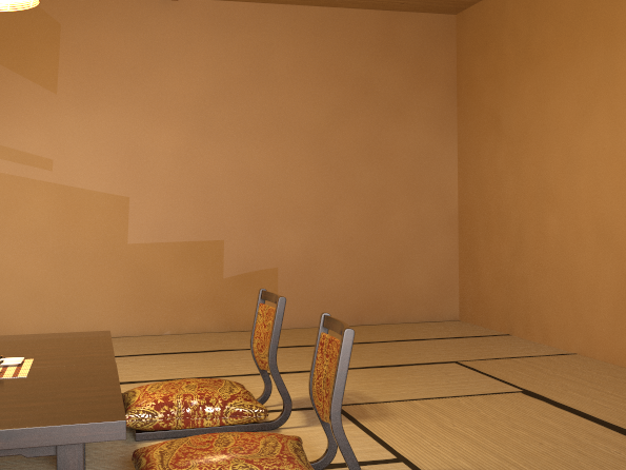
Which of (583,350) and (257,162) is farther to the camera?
(257,162)

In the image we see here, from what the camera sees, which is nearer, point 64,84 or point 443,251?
point 64,84

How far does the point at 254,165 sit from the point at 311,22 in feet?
3.97

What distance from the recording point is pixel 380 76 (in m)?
7.39

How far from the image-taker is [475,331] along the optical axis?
22.5 feet

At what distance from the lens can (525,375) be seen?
4985 mm

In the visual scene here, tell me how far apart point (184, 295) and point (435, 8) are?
117 inches

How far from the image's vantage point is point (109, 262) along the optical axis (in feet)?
22.8

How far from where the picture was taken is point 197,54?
23.2ft

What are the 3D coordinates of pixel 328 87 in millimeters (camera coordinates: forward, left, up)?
(7300, -125, 1151)

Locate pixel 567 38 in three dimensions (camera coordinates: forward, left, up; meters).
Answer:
(5.72, -1.60, 1.23)

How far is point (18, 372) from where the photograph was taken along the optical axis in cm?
328

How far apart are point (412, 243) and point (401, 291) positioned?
0.39 meters

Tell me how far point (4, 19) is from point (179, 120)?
138cm

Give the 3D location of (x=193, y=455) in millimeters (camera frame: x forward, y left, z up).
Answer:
(2876, 359, -664)

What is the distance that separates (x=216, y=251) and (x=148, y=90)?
1292 millimetres

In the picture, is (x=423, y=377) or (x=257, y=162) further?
(x=257, y=162)

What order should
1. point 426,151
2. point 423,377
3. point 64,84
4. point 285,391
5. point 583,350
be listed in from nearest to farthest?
point 285,391 → point 423,377 → point 583,350 → point 64,84 → point 426,151

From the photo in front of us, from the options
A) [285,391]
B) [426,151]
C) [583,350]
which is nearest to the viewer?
[285,391]

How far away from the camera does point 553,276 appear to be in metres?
5.96

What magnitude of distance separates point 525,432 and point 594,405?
2.11 ft

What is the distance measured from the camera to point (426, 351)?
234 inches

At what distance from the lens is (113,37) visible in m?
6.93
